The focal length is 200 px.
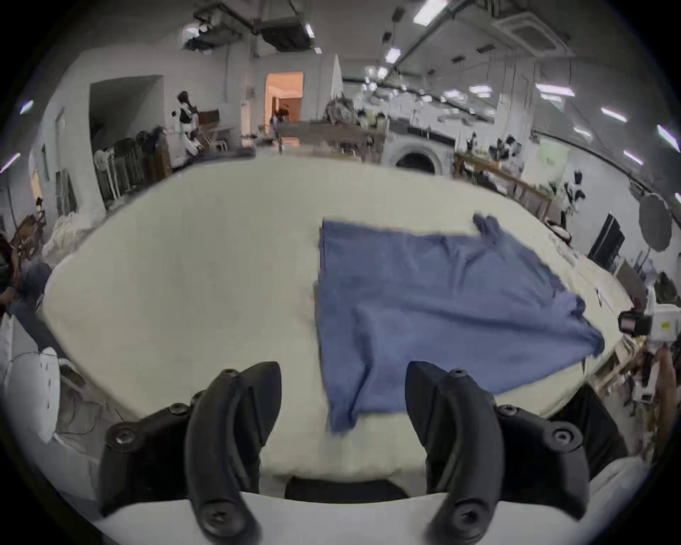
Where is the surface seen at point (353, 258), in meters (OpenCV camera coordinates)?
(0.020, -0.024, 0.324)

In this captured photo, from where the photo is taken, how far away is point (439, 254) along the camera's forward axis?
1.184ft

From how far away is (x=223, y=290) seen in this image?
23.9cm

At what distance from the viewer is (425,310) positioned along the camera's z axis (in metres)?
0.259

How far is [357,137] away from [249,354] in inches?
67.43

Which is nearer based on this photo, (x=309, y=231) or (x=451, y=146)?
(x=309, y=231)

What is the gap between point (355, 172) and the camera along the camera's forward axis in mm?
773

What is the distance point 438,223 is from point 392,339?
1.287 ft

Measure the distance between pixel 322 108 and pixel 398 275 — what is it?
6431 mm

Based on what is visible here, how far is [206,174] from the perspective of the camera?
0.611 metres

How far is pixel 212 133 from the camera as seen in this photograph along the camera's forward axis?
292.7cm

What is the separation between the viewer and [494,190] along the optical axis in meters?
3.269

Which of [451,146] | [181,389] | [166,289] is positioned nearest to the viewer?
[181,389]

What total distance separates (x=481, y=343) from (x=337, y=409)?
213 mm

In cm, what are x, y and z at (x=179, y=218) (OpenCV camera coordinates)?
(-37.6, -12.8, 36.1)

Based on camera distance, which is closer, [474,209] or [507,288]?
[507,288]

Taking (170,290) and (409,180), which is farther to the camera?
(409,180)

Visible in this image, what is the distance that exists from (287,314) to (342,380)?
0.099m

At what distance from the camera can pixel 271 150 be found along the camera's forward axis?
3.061m

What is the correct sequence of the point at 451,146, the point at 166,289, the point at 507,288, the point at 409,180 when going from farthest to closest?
the point at 451,146
the point at 409,180
the point at 507,288
the point at 166,289

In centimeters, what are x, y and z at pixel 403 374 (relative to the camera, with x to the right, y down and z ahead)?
(6.6, 10.7, 19.0)

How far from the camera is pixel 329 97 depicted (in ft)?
14.282

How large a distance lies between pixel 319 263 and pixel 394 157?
146.3cm
